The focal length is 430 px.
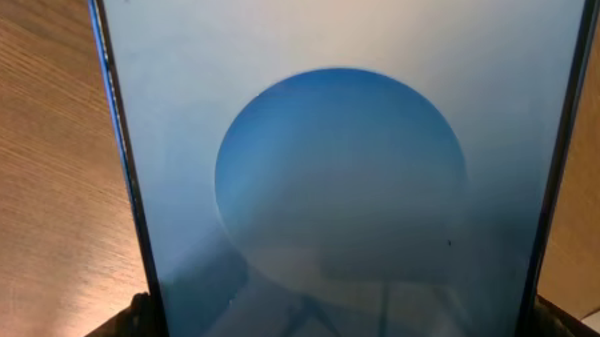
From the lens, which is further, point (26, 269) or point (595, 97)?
point (26, 269)

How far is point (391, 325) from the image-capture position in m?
0.086

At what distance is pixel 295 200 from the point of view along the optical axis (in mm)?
78

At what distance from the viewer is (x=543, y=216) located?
0.242 feet

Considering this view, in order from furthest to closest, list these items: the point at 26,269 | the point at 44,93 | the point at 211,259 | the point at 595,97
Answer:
the point at 26,269 → the point at 595,97 → the point at 44,93 → the point at 211,259

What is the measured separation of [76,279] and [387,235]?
0.259 meters

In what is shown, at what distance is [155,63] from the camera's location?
0.072 meters

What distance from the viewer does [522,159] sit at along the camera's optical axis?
2.76 inches

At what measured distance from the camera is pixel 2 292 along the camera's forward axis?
0.281 metres

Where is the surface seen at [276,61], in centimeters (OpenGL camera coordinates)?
(-0.4, 1.7, -6.9)

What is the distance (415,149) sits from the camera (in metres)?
0.072

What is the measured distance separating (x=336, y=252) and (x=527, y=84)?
0.044 metres

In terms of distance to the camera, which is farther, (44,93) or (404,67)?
(44,93)

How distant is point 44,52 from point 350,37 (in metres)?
0.161

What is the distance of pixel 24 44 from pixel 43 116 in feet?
0.113

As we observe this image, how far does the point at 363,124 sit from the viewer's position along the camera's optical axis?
7.2cm

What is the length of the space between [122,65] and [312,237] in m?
0.043

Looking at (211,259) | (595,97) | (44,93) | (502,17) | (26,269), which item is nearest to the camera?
(502,17)

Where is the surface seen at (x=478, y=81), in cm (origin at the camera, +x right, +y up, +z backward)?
(2.9, 1.4, -6.7)

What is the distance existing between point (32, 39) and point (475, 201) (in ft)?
0.590

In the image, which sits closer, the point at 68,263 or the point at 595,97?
the point at 595,97

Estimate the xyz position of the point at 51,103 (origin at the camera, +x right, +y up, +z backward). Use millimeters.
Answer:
(-107, 28, -198)

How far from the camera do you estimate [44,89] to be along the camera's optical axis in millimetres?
194
